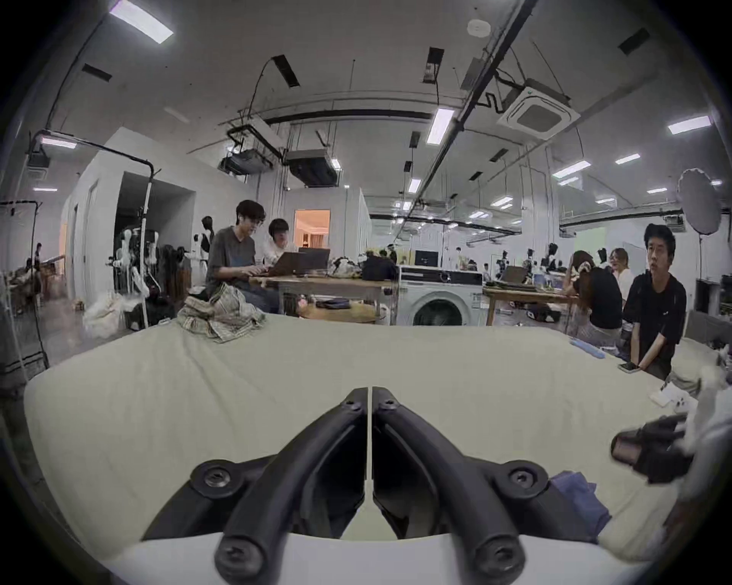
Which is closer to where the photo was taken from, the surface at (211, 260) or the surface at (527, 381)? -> surface at (527, 381)
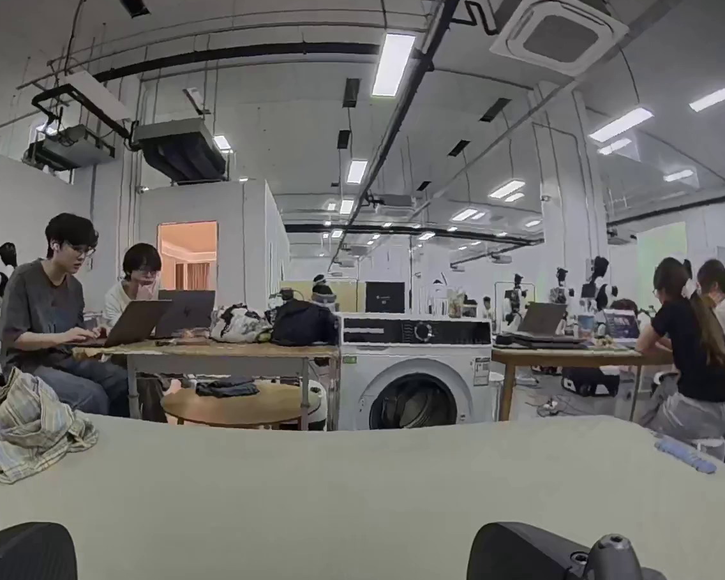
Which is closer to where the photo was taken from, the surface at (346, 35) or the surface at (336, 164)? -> surface at (346, 35)
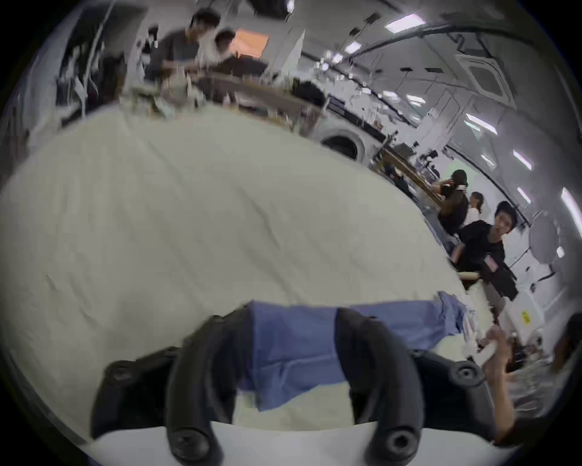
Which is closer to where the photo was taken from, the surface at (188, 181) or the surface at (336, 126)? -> surface at (188, 181)
